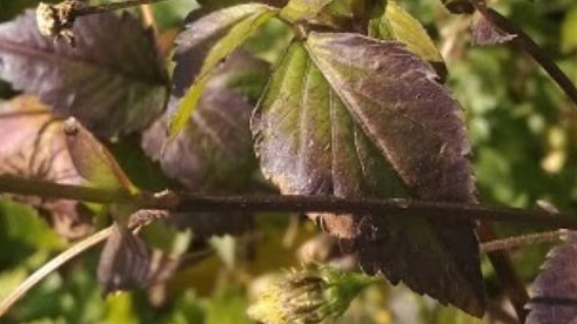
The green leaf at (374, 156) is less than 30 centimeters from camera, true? yes
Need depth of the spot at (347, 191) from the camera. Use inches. 7.3 inches
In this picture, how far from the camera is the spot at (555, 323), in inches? 7.8 inches
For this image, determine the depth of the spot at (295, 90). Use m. 0.191 meters
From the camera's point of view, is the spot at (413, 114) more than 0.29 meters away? no
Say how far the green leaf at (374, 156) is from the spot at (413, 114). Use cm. 0.7 centimeters
